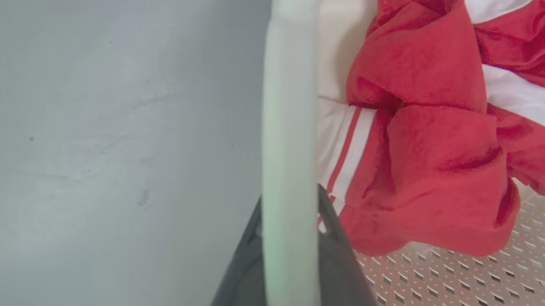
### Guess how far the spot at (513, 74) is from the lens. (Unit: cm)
20.0

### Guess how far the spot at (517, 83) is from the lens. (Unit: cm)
19.6

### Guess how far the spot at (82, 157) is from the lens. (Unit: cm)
29.4

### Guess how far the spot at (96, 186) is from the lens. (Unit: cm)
30.8

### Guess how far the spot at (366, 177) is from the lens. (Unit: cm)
20.2

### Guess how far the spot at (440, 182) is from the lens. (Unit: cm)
17.2

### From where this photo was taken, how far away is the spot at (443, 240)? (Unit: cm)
19.1

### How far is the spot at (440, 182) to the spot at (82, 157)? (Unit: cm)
28.3

